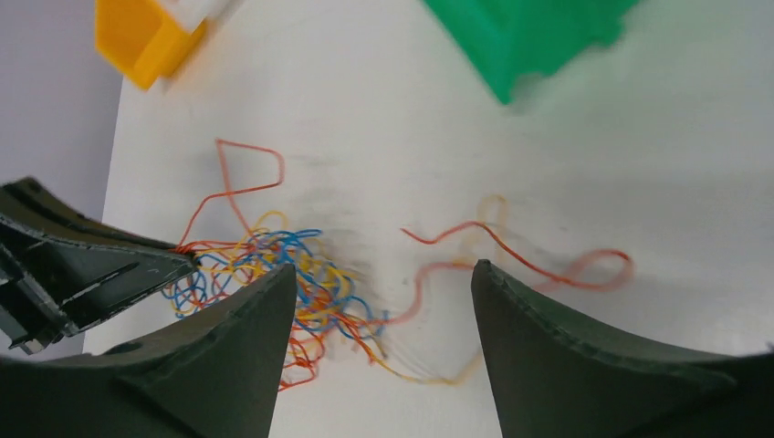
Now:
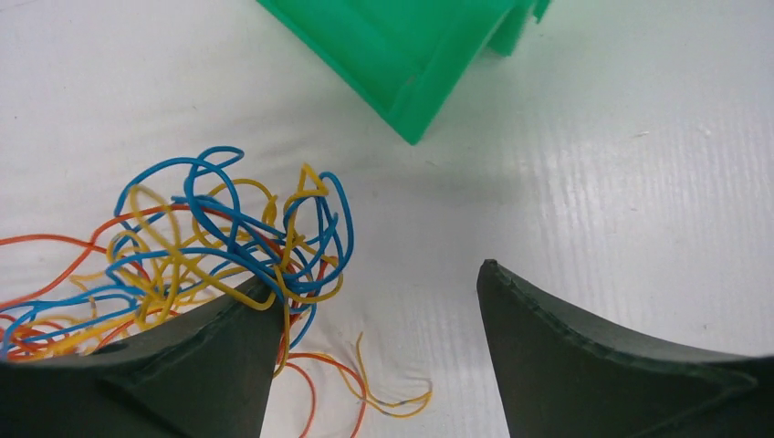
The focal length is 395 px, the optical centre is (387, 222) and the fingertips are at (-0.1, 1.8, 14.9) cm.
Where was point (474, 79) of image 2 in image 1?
[577, 68]
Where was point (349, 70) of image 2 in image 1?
[462, 43]
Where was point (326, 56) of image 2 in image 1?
[453, 36]
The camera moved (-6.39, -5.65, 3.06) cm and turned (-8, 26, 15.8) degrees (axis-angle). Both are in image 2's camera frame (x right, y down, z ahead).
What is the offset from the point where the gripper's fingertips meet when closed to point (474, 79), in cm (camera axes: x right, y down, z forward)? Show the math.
Match in image 1: (577, 68)
Lens distortion: small
With the camera's turn undone = (577, 68) rotated by (8, -26, -15.8) degrees = (338, -6)
Disparity in x = 338 - 474 = -136 px
Pixels from centre = 338 - 387 = -49 px
Depth = (focal length * move right - pixels from centre * move ahead) / disparity = (395 * (-6.39) - (-49) * 3.06) / (-136) = (-2524.05 - (-149.94)) / (-136) = -2374.11 / (-136) = 17.5 cm
Right of the camera = (x - centre x) * depth / focal length = (474 - 387) * 17.5 / 395 = 3.9 cm
Down from the camera = (y - centre y) * depth / focal length = (79 - 222) * 17.5 / 395 = -6.3 cm
From the fingertips = (right, down, depth) - fingertips = (3.9, -6.3, 17.5) - (-0.1, 1.8, 14.9) = (4.0, -8.1, 2.6) cm
If I closed now, would that point be between the fingertips? no
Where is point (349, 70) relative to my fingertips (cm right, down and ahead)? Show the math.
Match in image 1: (462, 43)
Lens distortion: small
With the camera's turn undone = (462, 43) rotated by (8, -26, -15.8) degrees = (212, -29)
Disparity in x = 212 - 349 = -137 px
Pixels from centre = 212 - 387 = -175 px
Depth = (focal length * move right - pixels from centre * move ahead) / disparity = (395 * (-6.39) - (-175) * 3.06) / (-137) = (-2524.05 - (-535.5)) / (-137) = -1988.55 / (-137) = 14.5 cm
Right of the camera = (x - centre x) * depth / focal length = (349 - 387) * 14.5 / 395 = -1.4 cm
Down from the camera = (y - centre y) * depth / focal length = (70 - 222) * 14.5 / 395 = -5.6 cm
From the fingertips = (right, down, depth) - fingertips = (-1.4, -5.6, 14.5) - (-0.1, 1.8, 14.9) = (-1.3, -7.4, -0.4) cm
If I closed now, would that point be between the fingertips? no
